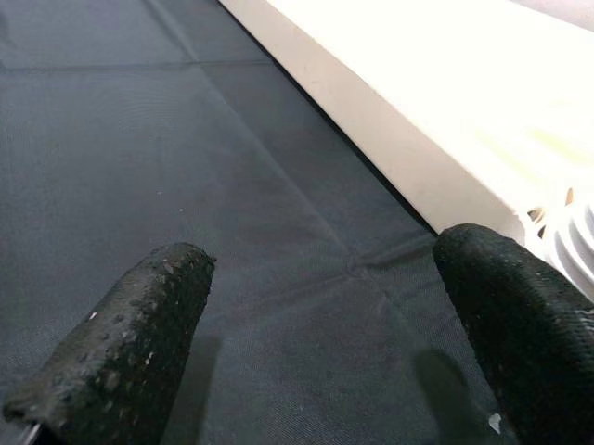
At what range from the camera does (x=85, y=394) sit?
0.05 meters

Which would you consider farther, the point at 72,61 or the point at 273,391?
the point at 72,61

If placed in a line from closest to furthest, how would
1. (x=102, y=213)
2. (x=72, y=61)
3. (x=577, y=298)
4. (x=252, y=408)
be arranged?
(x=577, y=298) → (x=252, y=408) → (x=102, y=213) → (x=72, y=61)

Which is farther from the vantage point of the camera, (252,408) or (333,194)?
(333,194)

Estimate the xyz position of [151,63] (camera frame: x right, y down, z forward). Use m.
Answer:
(-0.107, -0.111, 0.268)

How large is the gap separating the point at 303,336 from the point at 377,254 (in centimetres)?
5.8

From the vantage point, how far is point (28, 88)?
0.713ft

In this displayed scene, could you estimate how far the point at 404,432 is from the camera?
12.1cm

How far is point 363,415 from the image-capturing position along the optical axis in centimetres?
12.3

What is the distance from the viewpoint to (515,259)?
0.07 meters

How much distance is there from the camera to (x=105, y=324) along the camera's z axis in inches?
2.42

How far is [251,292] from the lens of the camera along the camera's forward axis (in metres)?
0.15

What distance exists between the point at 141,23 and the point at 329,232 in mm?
255

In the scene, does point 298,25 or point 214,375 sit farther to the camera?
point 298,25

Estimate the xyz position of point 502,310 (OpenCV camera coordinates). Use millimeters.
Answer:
(39, 18, 73)

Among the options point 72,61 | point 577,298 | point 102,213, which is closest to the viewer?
point 577,298

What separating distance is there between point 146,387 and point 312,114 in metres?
0.22

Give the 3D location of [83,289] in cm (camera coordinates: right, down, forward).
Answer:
(-8.0, 2.6, 13.7)

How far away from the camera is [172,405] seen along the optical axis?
0.08 m

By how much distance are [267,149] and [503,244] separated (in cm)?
16.2

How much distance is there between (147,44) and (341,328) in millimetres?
262

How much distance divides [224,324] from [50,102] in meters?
0.17

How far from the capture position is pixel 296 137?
236mm
